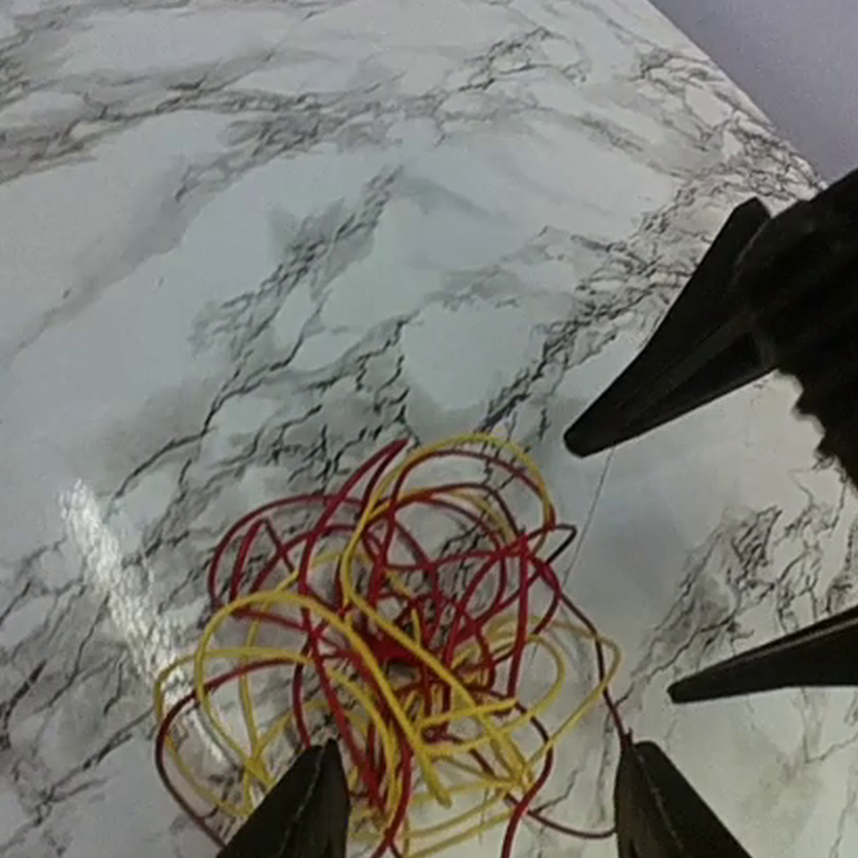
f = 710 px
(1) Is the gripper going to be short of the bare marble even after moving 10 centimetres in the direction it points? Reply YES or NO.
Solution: YES.
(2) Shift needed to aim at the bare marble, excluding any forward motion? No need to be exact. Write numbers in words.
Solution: Left by eleven centimetres, then up by six centimetres.
